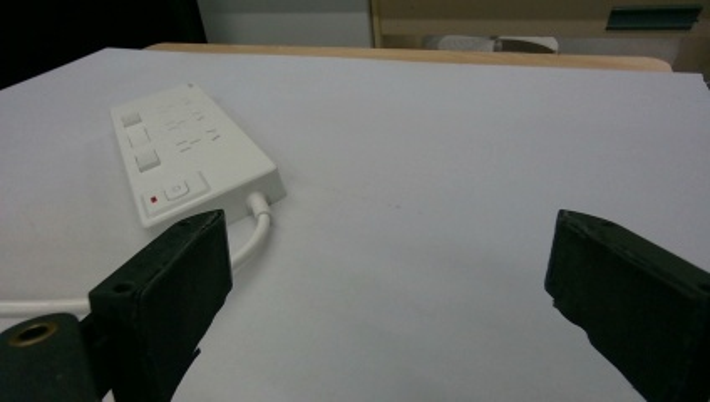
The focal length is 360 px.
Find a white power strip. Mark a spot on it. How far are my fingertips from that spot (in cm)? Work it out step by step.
Where the fingertips would meet: pixel (382, 228), depth ≈ 11.2 cm
White power strip: pixel (198, 166), depth ≈ 24.3 cm
Ahead = object depth - fingertip depth = 24.3 - 11.2 = 13.1 cm
Right of the fingertips ≈ -11.3 cm
Down from the fingertips ≈ -3.2 cm
Straight-line distance = √(ahead² + right² + down²) = √(13.1² + (-11.3)² + (-3.2)²) = 17.6 cm
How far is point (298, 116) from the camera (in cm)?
34.0
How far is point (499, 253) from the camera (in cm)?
19.0
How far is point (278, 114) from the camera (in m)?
0.35
